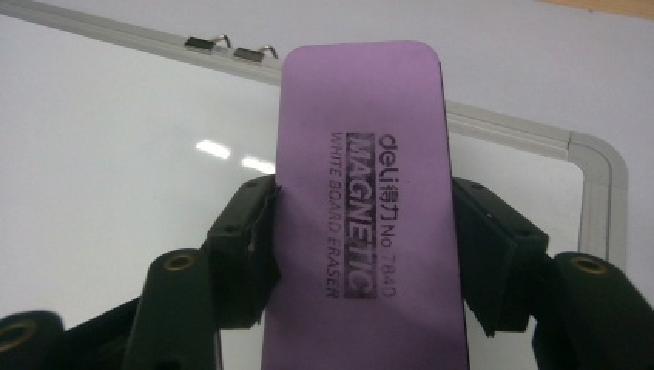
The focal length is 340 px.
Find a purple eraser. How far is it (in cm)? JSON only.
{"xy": [364, 312], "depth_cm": 7.7}
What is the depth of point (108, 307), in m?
0.15
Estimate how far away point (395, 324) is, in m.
0.07
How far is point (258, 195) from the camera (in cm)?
8.3
